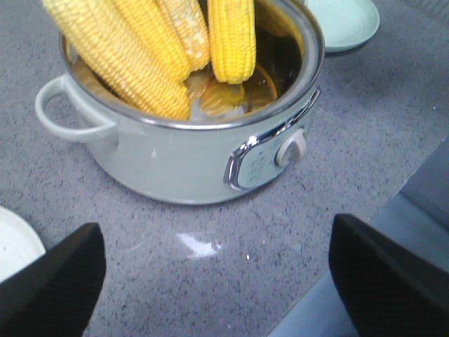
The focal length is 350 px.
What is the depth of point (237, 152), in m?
0.279
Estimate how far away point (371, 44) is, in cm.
55.8
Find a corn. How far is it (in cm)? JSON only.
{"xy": [231, 17], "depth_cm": 35.3}
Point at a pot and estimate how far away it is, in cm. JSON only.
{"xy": [179, 161], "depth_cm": 28.3}
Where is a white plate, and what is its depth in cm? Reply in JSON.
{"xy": [21, 245], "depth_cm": 31.1}
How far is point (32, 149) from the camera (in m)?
0.392
